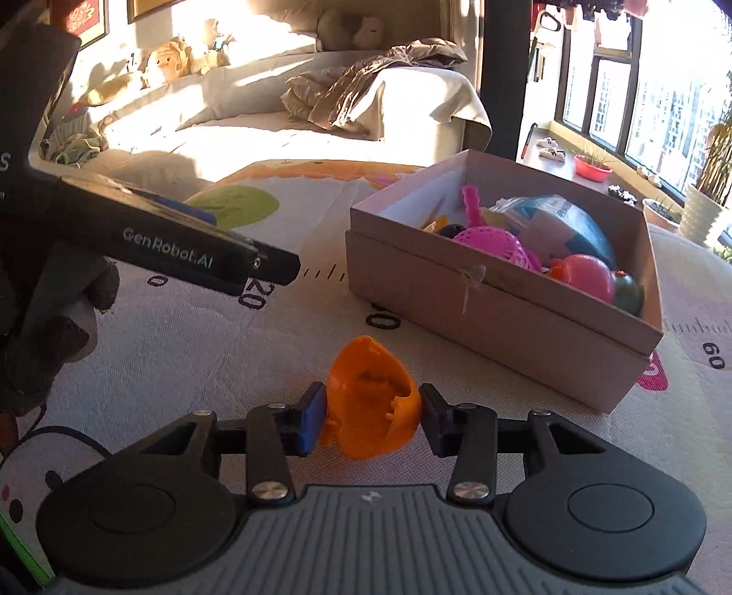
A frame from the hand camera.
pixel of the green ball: x=627, y=288
